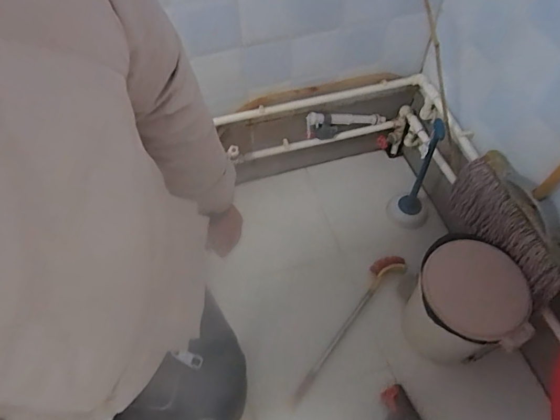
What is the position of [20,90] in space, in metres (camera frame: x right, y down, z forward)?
(-0.092, -0.042, 0.149)

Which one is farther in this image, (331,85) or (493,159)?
(331,85)

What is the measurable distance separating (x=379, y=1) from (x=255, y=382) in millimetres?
1113

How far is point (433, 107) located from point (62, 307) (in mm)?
1345

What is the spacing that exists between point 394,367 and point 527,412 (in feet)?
1.165

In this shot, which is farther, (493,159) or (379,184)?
(379,184)

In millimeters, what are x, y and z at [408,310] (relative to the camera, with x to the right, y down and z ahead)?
(393, 308, 1292)

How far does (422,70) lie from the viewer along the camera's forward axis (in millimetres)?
1348

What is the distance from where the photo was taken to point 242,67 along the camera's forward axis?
1181 mm

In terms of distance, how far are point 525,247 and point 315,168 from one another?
0.761m

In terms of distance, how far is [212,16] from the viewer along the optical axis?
1051 mm

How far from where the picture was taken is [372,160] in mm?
1597

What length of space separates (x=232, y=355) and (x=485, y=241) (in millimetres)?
720

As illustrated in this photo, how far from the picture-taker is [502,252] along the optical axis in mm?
1065

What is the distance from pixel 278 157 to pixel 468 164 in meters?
0.662

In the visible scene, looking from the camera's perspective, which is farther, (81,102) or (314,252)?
(314,252)

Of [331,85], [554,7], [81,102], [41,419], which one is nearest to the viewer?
[81,102]

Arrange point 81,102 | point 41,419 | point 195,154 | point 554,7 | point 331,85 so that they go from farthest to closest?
point 331,85
point 554,7
point 195,154
point 41,419
point 81,102

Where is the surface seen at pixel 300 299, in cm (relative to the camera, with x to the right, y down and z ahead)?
(6.5, 28.1, 132.4)

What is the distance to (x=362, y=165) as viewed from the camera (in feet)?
5.230

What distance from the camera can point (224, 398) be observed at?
1015 mm

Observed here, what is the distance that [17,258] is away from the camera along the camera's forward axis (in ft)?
0.529

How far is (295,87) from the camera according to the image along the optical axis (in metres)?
1.278
